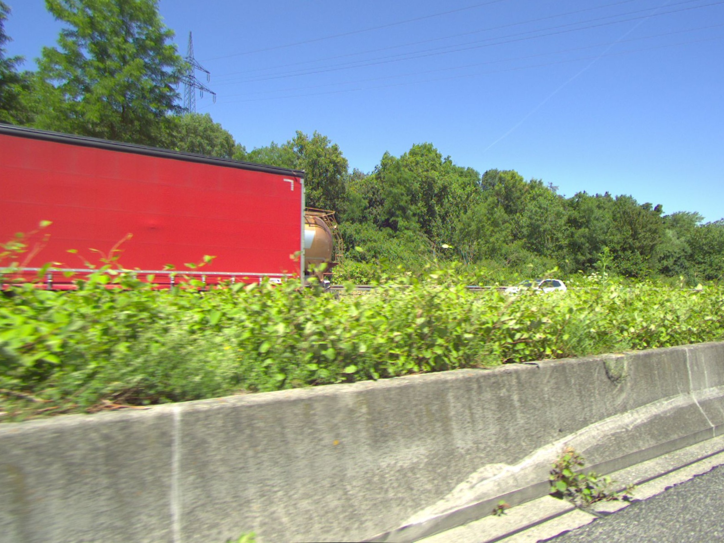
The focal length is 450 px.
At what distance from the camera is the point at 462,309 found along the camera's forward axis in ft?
10.8

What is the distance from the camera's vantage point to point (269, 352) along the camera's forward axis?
2.74 meters

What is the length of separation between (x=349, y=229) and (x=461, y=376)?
32.4ft

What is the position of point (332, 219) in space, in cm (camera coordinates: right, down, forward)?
(-83, -140, 1244)

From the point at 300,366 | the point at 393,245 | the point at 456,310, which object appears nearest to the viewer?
the point at 300,366

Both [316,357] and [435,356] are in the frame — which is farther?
[435,356]

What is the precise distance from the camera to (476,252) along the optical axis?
152ft

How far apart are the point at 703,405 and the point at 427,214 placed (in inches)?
2614

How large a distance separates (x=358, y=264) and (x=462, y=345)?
3.39 feet

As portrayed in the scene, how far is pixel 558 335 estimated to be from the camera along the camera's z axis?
397cm

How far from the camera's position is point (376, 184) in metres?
66.8

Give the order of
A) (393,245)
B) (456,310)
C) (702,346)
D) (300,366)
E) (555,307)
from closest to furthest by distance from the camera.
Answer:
(300,366)
(456,310)
(555,307)
(702,346)
(393,245)

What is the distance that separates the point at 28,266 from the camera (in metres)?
8.67

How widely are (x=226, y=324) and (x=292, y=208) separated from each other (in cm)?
914

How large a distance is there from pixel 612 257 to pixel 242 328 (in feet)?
175

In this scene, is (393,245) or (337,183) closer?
(337,183)

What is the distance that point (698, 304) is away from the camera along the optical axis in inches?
224

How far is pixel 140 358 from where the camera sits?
7.37 feet

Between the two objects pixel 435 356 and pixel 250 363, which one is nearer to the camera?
pixel 250 363

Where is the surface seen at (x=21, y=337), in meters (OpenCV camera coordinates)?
(-1.73, 0.32, 2.20)

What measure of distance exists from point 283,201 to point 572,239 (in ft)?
154

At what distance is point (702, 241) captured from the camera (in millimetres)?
57509

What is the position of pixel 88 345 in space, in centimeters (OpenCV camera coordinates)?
(-135, 35, 216)
